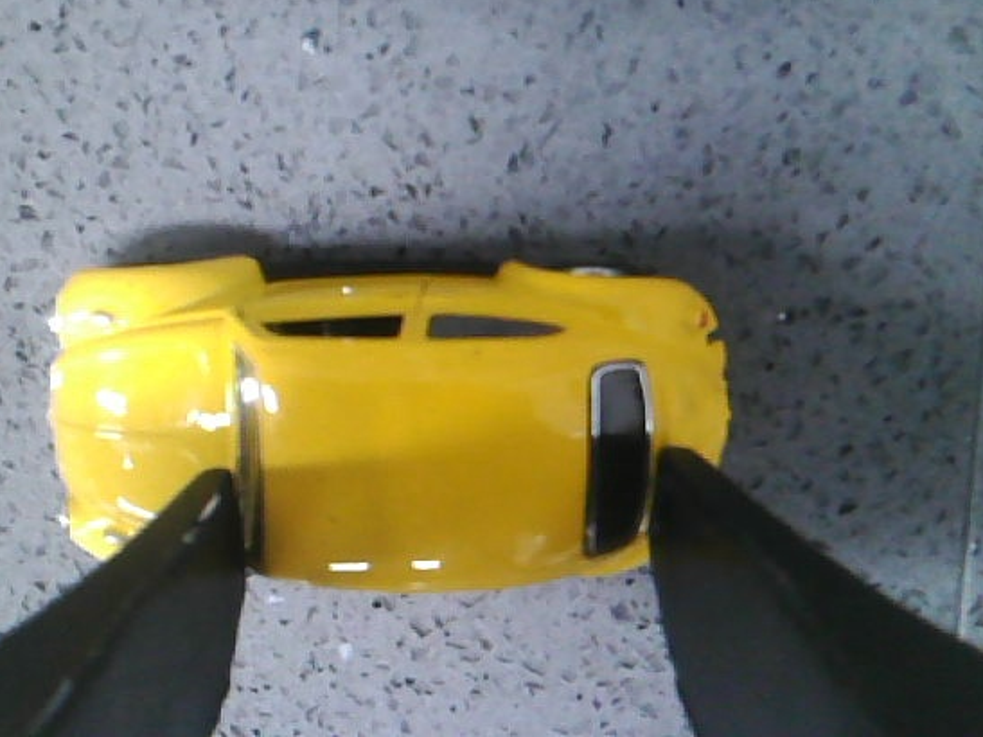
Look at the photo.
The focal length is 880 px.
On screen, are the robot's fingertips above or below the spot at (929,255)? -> Below
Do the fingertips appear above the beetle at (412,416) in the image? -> No
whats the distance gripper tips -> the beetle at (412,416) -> Around 0.018 meters
